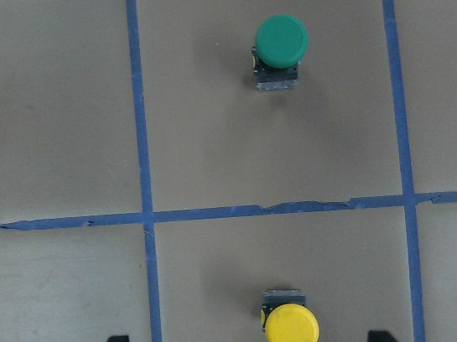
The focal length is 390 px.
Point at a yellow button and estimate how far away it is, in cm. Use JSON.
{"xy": [293, 329], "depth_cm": 28.1}
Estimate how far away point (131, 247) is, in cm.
37.1
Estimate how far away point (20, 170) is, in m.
0.382
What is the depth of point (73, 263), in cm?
37.7
